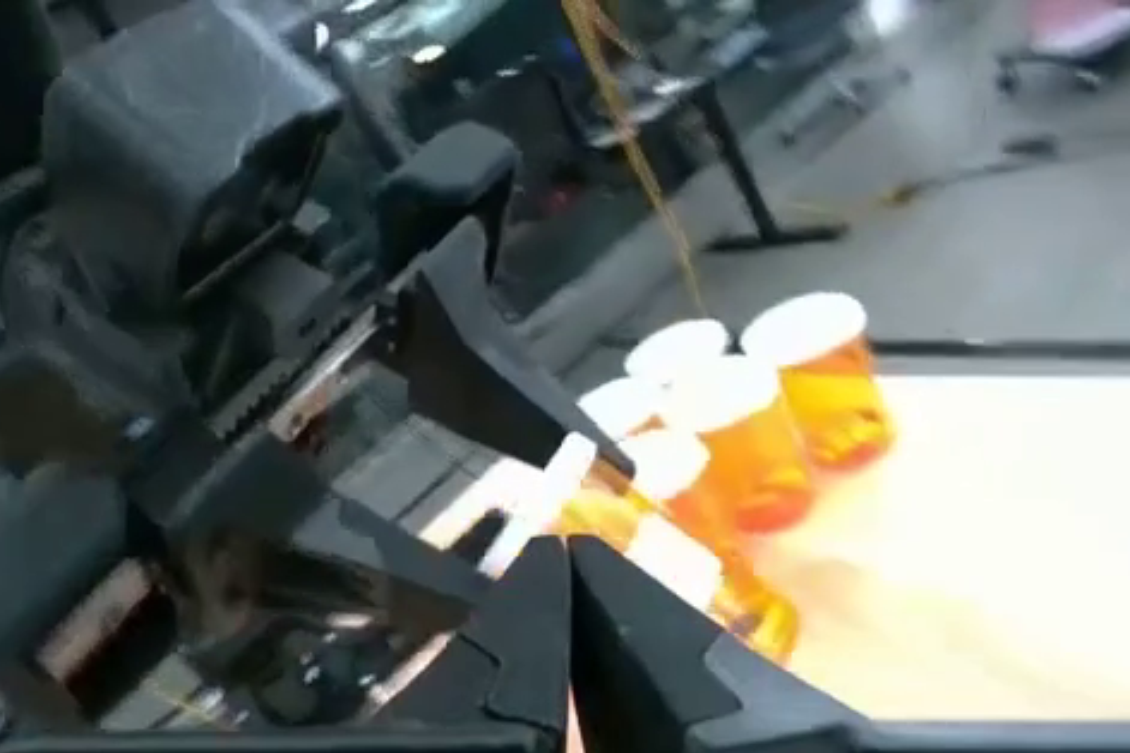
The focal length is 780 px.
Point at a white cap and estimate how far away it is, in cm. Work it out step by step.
Location: (812, 322)
Endpoints: (742, 348), (863, 308)
Size in the image = sqrt((863 - 742)^2 + (348 - 308)^2) = 127 px
Real size: about 5.1 cm
Distance from the camera = focal length * real size / size in the image = 780 * 5.1 / 127 = 31.3 cm
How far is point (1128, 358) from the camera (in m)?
1.721
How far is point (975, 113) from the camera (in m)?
3.287
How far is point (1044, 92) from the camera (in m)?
3.078
